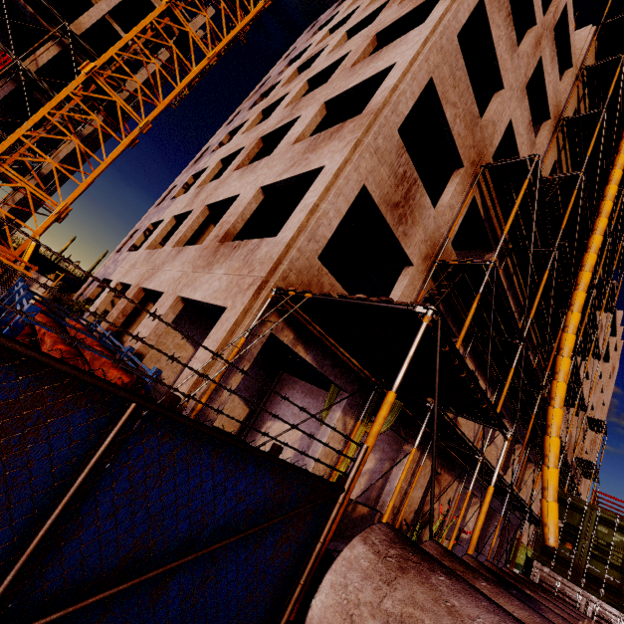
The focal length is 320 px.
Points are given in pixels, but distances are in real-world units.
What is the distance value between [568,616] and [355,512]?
5024mm

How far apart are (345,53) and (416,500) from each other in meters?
17.1

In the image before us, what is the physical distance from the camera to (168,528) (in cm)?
179

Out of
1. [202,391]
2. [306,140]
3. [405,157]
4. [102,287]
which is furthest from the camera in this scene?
[102,287]

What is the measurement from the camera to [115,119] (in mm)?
14808

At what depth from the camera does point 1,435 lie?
128 centimetres

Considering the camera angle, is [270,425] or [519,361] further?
[270,425]

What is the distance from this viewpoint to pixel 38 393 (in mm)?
1345

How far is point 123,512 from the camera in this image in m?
1.63

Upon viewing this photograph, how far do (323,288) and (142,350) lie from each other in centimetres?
487

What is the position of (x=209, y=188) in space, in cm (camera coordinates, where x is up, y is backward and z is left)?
(538, -1388, 447)

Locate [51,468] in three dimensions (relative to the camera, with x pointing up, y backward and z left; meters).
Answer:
(-0.70, -1.40, 1.16)

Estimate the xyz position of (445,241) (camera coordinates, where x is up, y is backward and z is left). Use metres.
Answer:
(2.10, -9.52, -3.97)

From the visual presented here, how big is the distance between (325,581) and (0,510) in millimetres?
2060

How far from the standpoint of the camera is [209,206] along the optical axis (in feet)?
40.8

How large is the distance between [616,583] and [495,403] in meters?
6.61

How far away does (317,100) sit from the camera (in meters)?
11.3

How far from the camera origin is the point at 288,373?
1583 centimetres

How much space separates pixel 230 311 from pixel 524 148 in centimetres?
1426

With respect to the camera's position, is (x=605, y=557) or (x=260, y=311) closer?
(x=260, y=311)

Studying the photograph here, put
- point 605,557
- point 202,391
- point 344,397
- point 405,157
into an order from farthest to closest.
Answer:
point 605,557 → point 405,157 → point 344,397 → point 202,391

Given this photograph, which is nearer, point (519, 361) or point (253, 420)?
point (519, 361)

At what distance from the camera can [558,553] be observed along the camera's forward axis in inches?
430
